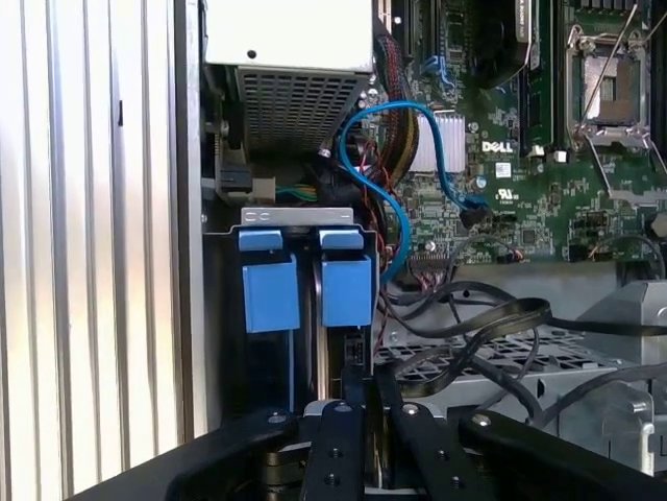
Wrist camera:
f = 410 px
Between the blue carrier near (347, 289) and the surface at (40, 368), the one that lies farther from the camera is the surface at (40, 368).
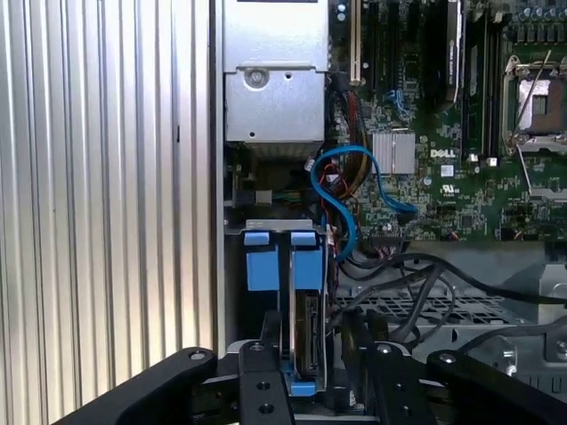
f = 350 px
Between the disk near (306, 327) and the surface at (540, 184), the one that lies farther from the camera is the surface at (540, 184).
